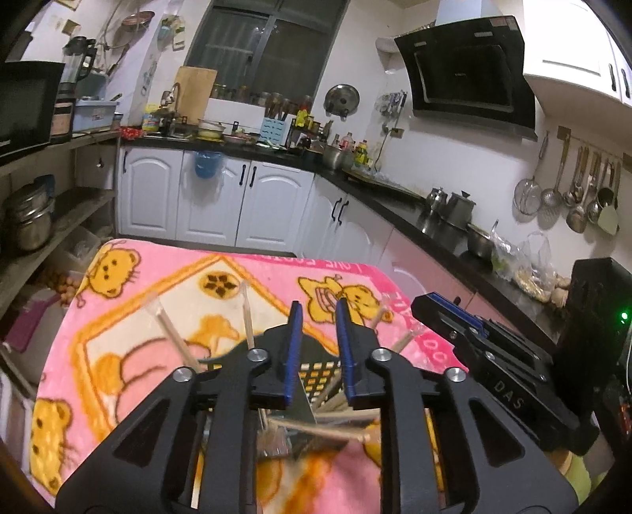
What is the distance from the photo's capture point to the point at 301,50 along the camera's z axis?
5.053 ft

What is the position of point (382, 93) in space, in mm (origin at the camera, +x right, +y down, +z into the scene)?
(584, -1389, 1751)

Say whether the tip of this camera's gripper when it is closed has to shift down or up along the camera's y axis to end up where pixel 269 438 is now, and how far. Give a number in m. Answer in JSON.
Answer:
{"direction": "down", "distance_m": 0.131}

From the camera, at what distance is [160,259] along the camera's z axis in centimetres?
47.3

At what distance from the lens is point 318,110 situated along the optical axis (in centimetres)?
176.2

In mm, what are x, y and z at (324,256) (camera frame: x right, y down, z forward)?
(46, 26, 1297)

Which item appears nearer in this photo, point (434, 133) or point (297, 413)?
point (297, 413)

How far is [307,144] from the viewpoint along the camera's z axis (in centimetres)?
175.4

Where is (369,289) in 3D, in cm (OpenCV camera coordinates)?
(14.4, 10.0, 63.2)

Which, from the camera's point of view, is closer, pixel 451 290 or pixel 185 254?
pixel 185 254

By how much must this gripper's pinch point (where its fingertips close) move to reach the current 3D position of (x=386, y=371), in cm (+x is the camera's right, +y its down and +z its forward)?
(2.3, 0.3, -6.2)

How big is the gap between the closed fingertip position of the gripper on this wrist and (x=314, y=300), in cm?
39.9

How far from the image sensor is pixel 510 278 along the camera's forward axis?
1.698 ft

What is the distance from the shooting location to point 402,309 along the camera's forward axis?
58.1 centimetres

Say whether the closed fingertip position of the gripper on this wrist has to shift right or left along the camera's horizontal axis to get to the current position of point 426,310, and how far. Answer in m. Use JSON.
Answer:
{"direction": "right", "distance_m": 0.076}

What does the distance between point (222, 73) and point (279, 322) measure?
2028 millimetres

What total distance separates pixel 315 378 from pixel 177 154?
4.498 ft

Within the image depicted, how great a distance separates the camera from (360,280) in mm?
666

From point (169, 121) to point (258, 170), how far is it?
68.8cm

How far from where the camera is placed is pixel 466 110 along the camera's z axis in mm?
942

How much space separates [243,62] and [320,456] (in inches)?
90.61

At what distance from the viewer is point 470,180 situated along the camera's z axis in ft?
3.446

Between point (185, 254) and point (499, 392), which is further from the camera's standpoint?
point (185, 254)

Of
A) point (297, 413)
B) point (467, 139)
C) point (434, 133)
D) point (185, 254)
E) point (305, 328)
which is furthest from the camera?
point (434, 133)

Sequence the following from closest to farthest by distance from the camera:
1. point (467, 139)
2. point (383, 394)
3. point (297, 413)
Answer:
point (383, 394) < point (297, 413) < point (467, 139)

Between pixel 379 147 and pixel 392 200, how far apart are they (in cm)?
96.6

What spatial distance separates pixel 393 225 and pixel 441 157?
0.784m
